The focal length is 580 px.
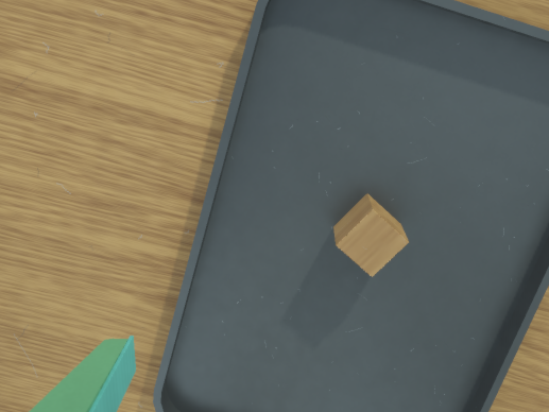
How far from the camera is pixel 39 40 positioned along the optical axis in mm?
307

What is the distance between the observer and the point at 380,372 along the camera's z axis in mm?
354

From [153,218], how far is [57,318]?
0.091m

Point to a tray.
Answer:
(443, 162)

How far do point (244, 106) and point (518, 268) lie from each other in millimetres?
182

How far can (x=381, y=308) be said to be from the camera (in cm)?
34.1

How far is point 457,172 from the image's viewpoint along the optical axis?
31.3 cm

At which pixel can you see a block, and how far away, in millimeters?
(370, 235), 296 millimeters

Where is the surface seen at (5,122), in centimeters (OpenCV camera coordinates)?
(-14.7, -4.6, 32.2)

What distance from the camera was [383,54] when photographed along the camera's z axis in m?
0.296

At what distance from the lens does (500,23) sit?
0.275 meters

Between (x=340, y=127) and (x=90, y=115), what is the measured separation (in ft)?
0.447

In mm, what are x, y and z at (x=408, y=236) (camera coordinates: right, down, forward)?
(76, 17, 326)

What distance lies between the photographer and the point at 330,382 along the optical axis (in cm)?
35.8

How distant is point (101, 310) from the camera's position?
35.5 cm
